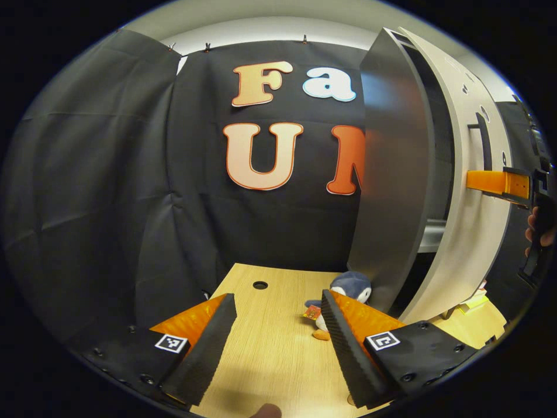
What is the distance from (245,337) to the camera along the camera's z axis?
391mm

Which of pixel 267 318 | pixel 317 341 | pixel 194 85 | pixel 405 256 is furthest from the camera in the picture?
pixel 194 85

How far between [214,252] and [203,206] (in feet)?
0.934

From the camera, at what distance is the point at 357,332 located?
3.05 inches

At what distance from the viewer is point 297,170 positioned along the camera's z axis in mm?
743

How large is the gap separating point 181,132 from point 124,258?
2.142ft

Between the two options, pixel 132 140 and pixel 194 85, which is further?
pixel 194 85

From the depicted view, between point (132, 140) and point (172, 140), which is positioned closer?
point (132, 140)

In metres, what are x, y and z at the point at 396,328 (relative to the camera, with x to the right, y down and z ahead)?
(0.069, 0.079, 0.072)

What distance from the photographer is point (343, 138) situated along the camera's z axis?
0.676 m

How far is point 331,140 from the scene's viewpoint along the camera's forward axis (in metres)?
0.694

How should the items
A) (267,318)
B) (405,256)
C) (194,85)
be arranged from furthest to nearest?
(194,85) → (267,318) → (405,256)

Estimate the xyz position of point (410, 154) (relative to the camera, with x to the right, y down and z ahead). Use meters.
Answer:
(0.252, -0.121, 0.281)

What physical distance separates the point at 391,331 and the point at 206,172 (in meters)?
0.891

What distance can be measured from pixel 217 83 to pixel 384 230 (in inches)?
38.72

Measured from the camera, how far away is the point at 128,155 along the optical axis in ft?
1.733

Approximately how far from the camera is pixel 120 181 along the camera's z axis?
1.672ft

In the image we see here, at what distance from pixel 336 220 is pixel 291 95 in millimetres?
650

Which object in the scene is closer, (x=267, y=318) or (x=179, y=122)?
(x=267, y=318)

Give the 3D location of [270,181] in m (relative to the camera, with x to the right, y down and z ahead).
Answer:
(-0.034, -0.128, 0.769)

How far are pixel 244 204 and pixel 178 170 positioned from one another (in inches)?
13.83

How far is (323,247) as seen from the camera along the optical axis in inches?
31.43

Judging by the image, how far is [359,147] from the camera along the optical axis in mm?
669
